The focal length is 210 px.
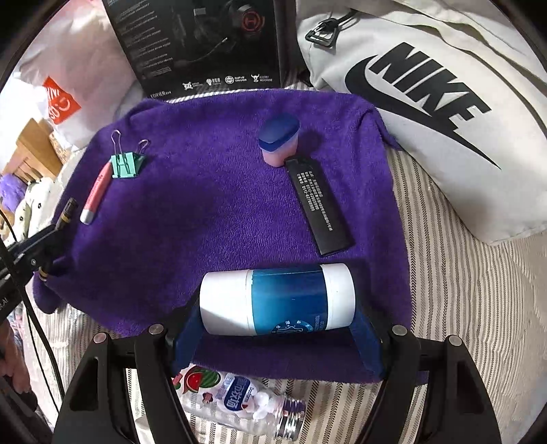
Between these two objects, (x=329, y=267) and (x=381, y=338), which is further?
(x=329, y=267)

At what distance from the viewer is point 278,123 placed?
13.8 cm

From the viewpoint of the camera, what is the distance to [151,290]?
13.4 cm

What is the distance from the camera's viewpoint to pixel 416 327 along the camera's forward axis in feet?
0.373

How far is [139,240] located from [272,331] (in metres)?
0.135

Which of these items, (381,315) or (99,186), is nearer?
(381,315)

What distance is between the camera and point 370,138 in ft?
0.441

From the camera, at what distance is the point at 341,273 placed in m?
0.101

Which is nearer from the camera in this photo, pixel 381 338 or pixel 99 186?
pixel 381 338

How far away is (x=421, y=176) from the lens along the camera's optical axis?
15.8 centimetres

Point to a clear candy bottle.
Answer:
[239, 403]

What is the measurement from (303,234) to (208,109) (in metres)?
0.151

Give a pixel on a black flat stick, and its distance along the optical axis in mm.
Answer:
[318, 208], 135 mm

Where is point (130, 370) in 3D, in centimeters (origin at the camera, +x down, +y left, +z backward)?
(11.4, 12.2, -11.3)

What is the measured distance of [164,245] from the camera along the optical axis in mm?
147

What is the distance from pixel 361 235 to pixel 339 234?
0.056ft

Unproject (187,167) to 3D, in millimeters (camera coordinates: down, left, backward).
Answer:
(-60, 83, -173)

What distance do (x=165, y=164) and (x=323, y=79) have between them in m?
0.183

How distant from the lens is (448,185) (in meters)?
0.131
